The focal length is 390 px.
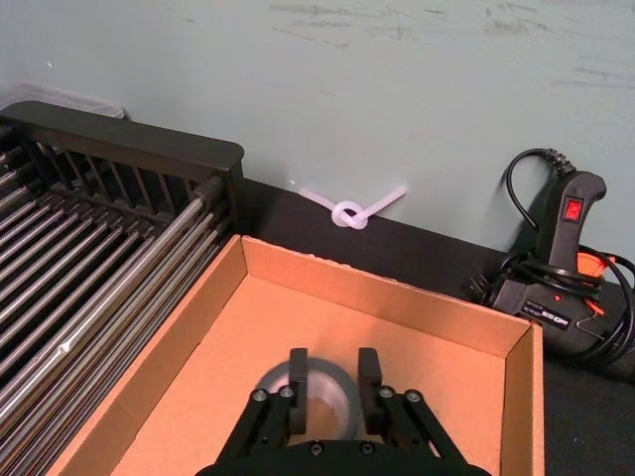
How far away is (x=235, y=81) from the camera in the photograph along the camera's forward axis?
0.323 metres

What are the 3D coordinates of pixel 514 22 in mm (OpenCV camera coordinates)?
(106, -121, 211)

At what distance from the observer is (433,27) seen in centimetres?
23.0

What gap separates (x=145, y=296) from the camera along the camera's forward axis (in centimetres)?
21.3

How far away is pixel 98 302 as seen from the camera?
0.615ft

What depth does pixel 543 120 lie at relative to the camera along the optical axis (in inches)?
9.33

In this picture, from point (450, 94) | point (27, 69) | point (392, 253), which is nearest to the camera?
point (450, 94)

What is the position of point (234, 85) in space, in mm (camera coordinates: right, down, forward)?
(-71, -132, 326)

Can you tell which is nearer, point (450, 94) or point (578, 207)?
point (578, 207)

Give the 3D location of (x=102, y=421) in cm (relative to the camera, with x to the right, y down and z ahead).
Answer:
(-10.5, 8.6, 18.8)

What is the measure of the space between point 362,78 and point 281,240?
14.1cm

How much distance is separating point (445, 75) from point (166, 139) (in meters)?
0.194

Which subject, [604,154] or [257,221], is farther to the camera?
[257,221]

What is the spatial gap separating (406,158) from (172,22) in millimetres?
217

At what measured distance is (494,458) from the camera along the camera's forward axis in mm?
208

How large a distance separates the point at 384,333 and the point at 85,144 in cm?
25.7

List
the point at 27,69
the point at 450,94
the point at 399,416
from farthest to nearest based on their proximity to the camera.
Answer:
the point at 27,69 → the point at 450,94 → the point at 399,416

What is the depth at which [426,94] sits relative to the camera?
0.848 ft

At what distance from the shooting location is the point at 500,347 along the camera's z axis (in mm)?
243

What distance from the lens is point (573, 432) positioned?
8.56 inches

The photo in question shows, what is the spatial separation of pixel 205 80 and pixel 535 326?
1.026ft

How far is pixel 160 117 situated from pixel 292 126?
0.156 m

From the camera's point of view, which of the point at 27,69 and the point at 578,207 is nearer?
the point at 578,207
